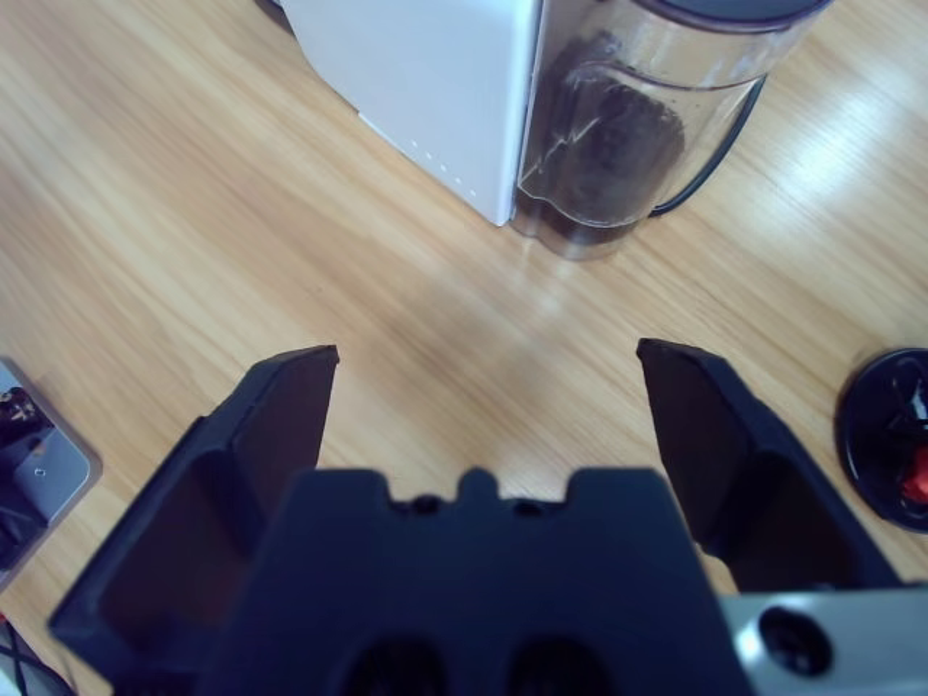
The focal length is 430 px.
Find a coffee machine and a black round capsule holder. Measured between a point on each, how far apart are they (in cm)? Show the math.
Coffee machine: pixel (421, 71), depth ≈ 19.5 cm
Black round capsule holder: pixel (886, 437), depth ≈ 25.0 cm
Gap across the image ≈ 32.0 cm
Depth gap = 25.0 − 19.5 = 5.5 cm
Distance = √(gap across the image² + depth gap²) = √(32.0² + 5.5²) = 32.5 cm
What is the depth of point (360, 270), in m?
0.273
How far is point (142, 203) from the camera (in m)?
0.279
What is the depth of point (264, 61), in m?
0.295
